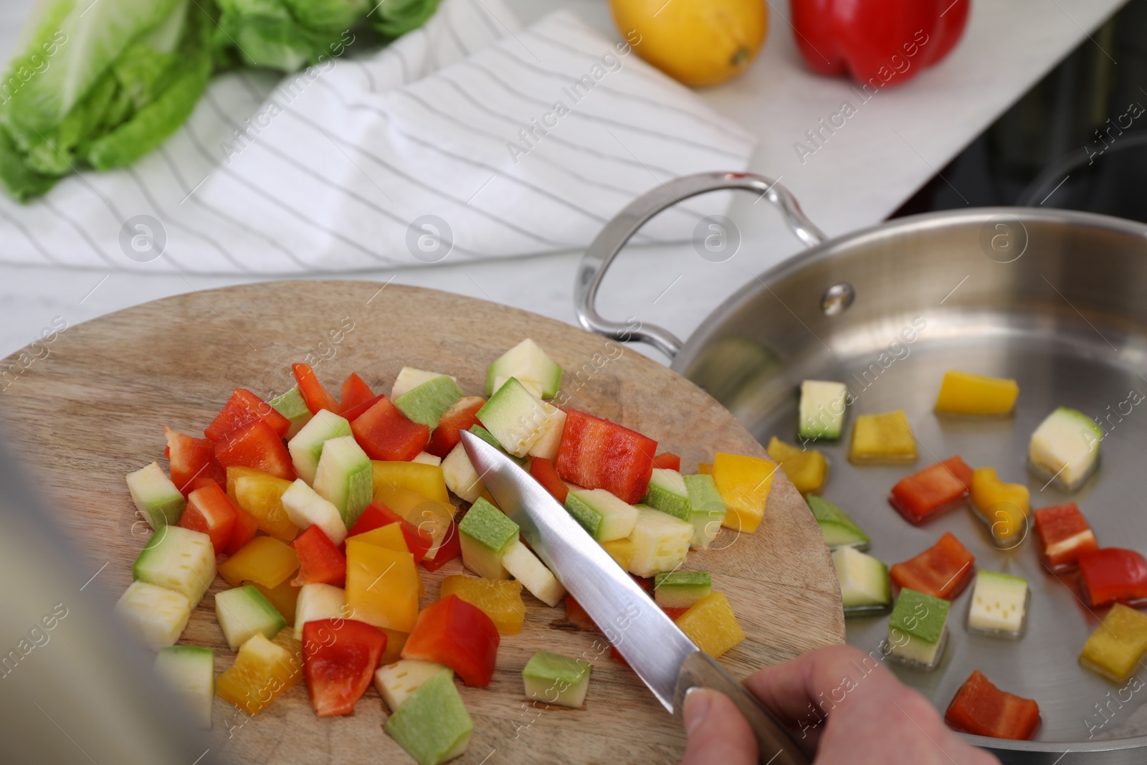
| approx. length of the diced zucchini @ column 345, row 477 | 2.6cm |
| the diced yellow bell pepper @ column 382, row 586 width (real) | 2.1cm |
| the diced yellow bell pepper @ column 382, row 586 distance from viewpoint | 41.4cm |
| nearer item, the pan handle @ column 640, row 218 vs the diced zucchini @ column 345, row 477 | the diced zucchini |
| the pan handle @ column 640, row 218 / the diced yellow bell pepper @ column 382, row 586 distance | 20.1cm |
